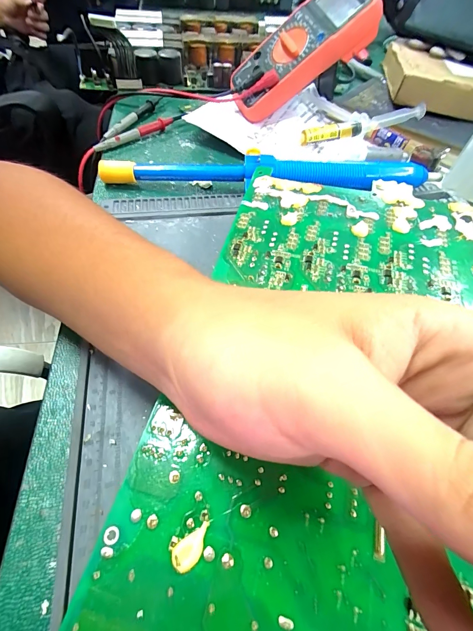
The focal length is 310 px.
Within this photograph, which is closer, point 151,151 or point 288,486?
point 288,486

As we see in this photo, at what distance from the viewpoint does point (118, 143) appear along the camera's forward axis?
1.099 feet

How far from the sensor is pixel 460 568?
11.5cm

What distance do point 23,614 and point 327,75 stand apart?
59.7 cm

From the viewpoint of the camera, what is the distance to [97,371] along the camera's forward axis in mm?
196

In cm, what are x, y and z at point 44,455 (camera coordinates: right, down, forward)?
(-10.5, 7.7, 16.9)

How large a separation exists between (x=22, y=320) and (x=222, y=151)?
45.17 inches

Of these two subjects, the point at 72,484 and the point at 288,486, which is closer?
the point at 288,486

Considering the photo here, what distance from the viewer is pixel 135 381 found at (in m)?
0.194

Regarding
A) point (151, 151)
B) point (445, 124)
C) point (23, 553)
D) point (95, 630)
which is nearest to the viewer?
point (95, 630)

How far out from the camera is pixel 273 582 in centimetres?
11.5

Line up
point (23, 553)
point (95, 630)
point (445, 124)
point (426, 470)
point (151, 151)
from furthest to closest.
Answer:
point (445, 124), point (151, 151), point (23, 553), point (95, 630), point (426, 470)

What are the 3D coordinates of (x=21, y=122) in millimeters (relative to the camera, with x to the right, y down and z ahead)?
(-450, -405, 644)

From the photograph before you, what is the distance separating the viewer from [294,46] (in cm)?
35.5

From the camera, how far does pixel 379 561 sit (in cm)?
11.7

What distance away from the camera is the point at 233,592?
114mm

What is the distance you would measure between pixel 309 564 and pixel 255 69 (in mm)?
465

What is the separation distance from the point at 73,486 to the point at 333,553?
0.428 feet

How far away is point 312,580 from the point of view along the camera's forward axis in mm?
115

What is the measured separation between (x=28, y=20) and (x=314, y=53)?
3.120 feet

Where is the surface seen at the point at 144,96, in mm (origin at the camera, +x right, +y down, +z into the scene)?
(-114, -272, 382)

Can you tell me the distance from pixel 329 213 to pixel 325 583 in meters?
0.207

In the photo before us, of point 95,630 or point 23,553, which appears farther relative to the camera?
point 23,553
